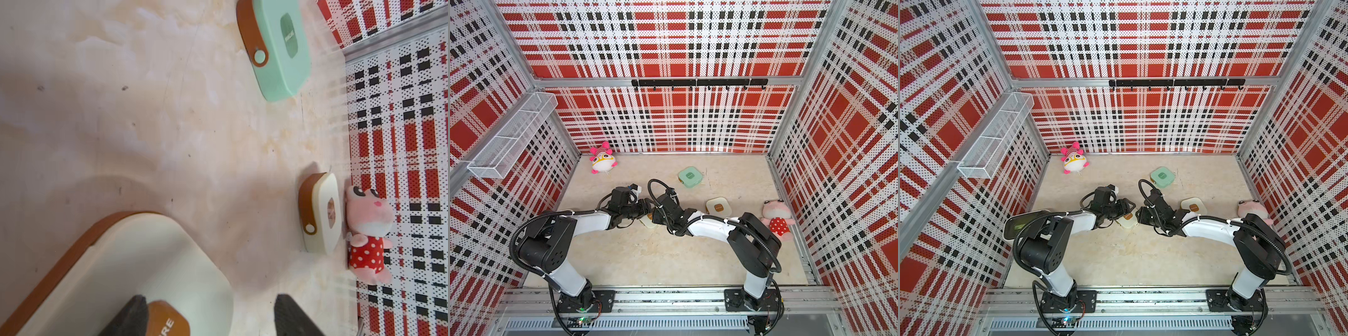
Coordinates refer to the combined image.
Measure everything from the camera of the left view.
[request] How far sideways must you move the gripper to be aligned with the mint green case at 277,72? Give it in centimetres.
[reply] Approximately 6.9 cm right.
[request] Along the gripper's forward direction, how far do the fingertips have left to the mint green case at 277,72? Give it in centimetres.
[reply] The mint green case at 277,72: 18.0 cm.
